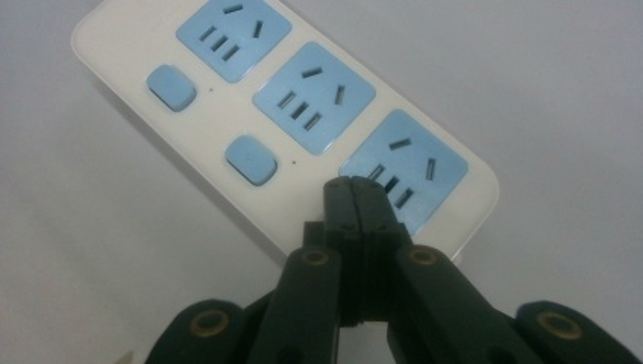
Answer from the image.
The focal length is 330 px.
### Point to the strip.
(x=228, y=129)

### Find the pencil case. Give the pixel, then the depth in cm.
not in the image

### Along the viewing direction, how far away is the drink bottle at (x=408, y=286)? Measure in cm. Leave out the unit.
not in view

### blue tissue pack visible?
no

